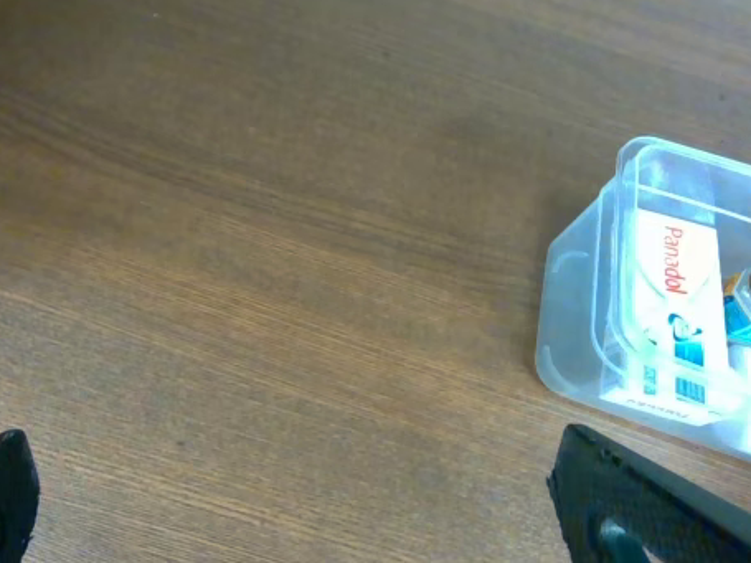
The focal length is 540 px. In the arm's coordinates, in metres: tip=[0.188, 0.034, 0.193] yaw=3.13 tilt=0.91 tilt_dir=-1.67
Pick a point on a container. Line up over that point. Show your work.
Container: pixel (679, 230)
Going straight down, the gripper lands at: (251, 502)
Error right in the image ~ 0.253 m
Error up in the image ~ 0.155 m
Image right, in the arm's axes = (cos(yaw), sin(yaw)) = (cos(3.13), sin(3.13)) = (-1.000, 0.012)
Image up, in the arm's axes = (-sin(yaw), cos(yaw)) = (-0.012, -1.000)
Move = error right * image right + error up * image up = 0.253 * (-1.000, 0.012) + 0.155 * (-0.012, -1.000) = (-0.255, -0.152) m
New position = tip + move = (0.188, 0.034) + (-0.255, -0.152) = (-0.067, -0.118) m
Distance to move = sqrt((-0.255)**2 + (-0.152)**2) = 0.297 m
Lined up before moving (within 0.02 m)? 0.297 >= 0.02, so no
